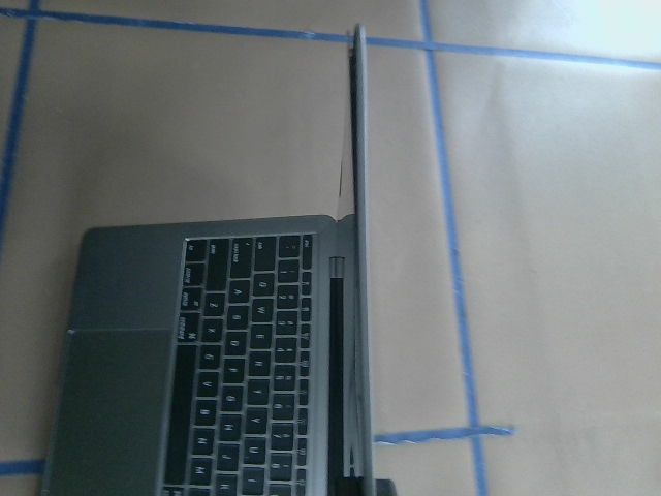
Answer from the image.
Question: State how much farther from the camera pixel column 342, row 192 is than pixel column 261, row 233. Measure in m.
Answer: Close to 0.107 m.

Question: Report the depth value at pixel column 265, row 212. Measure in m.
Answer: About 0.438 m.

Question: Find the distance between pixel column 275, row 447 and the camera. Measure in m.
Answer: About 0.303 m from the camera.

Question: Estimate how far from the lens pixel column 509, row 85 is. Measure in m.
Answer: I'd estimate 0.535 m.

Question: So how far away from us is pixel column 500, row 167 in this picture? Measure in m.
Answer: Estimated at 0.500 m.

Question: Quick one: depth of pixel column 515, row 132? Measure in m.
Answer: Approximately 0.518 m.

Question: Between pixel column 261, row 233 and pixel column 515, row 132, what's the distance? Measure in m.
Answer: Around 0.325 m, point to point.

